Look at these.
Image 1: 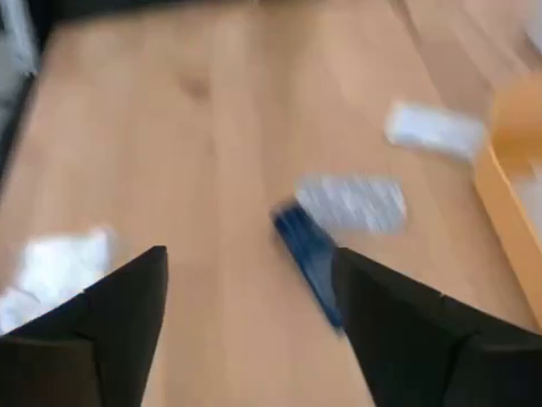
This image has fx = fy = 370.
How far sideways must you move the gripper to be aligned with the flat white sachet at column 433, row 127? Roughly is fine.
right: 192 mm
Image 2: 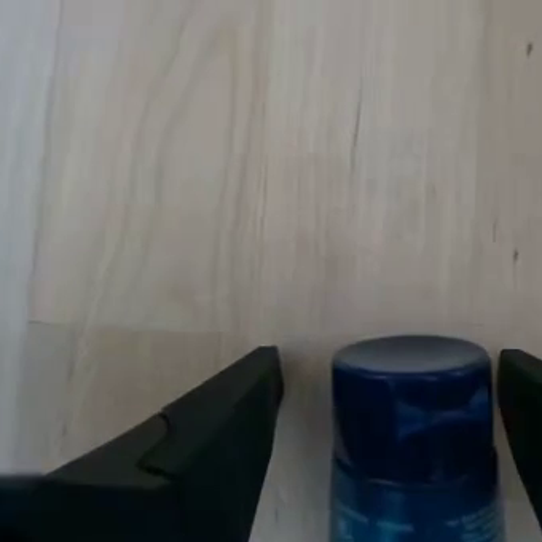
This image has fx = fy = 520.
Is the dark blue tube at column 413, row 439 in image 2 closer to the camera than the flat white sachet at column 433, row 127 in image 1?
yes
